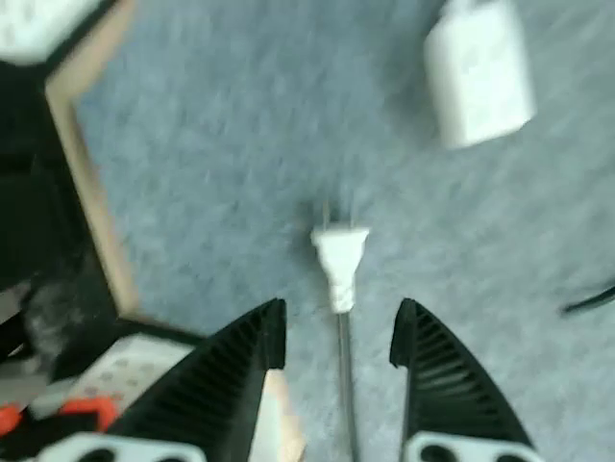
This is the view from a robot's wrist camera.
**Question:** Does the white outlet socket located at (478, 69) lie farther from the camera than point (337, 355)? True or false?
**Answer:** false

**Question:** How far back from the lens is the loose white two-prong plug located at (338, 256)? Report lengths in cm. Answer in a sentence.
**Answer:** In camera coordinates, the loose white two-prong plug located at (338, 256) has a depth of 19.0 centimetres.

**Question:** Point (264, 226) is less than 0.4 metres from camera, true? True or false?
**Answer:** true

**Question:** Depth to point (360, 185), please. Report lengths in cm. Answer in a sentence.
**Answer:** The distance between the lens and point (360, 185) is 19.5 centimetres.

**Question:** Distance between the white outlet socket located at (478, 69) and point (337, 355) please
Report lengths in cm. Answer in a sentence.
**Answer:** Between the white outlet socket located at (478, 69) and point (337, 355), the distance is 14.1 centimetres.

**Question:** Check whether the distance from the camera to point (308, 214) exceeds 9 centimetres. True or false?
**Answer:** true

